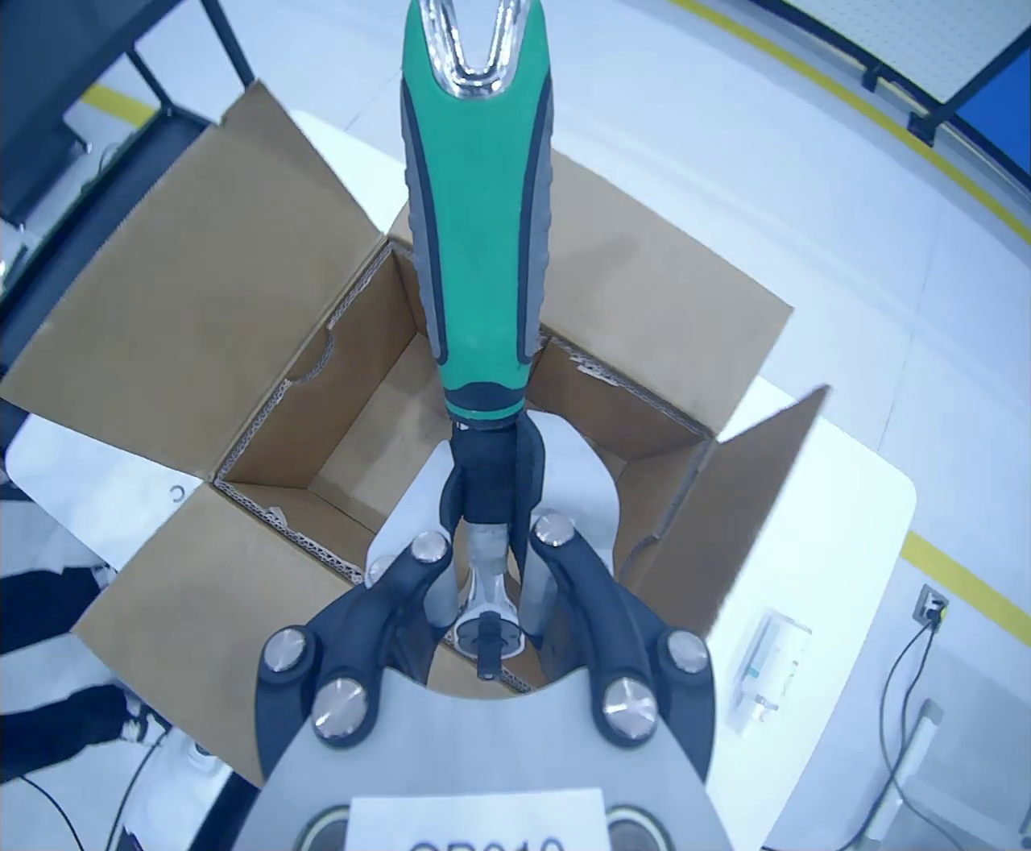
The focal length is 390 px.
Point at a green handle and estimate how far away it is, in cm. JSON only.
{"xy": [478, 134], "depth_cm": 6.4}
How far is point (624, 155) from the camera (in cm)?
132.9
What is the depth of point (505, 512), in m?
0.118
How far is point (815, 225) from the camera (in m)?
1.335
